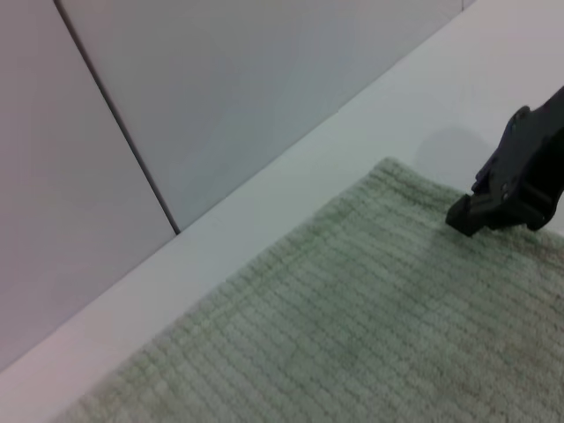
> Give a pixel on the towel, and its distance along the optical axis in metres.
(x=352, y=317), 0.341m
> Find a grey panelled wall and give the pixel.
(x=220, y=89)
